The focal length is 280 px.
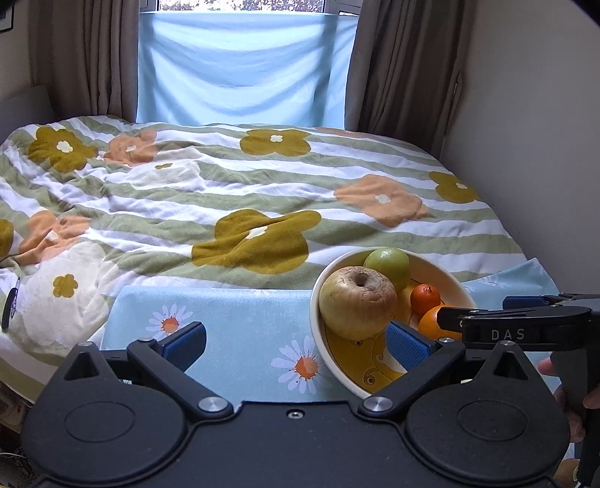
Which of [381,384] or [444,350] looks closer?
[444,350]

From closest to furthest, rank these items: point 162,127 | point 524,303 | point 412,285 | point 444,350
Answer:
point 444,350, point 524,303, point 412,285, point 162,127

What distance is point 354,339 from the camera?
0.252m

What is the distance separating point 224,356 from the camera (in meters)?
0.255

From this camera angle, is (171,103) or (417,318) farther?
(171,103)

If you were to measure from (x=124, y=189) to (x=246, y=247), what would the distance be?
1.635 feet

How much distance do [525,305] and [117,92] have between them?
1.672 m

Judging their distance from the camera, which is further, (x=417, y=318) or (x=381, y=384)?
(x=417, y=318)

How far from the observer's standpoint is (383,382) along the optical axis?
242 millimetres

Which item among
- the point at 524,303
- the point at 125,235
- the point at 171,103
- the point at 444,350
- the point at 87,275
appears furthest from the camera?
the point at 171,103

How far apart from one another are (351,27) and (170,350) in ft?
5.164

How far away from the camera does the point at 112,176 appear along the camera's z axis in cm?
78.7

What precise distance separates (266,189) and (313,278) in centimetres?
35.4

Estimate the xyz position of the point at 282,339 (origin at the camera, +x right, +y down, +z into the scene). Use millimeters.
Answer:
(-14, 80, 276)

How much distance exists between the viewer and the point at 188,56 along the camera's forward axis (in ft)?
3.494

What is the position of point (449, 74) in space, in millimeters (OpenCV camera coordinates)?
(781, -945, 1019)

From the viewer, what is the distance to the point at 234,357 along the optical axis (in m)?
0.255

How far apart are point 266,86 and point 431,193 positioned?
3.238ft

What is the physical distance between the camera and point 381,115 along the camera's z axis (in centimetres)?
126.4

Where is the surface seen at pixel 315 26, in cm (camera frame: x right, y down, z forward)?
(9.8, -117.4, 103.0)

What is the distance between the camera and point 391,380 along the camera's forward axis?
244 mm

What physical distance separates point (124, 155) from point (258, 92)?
30.22 inches

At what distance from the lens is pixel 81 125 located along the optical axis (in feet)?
2.931
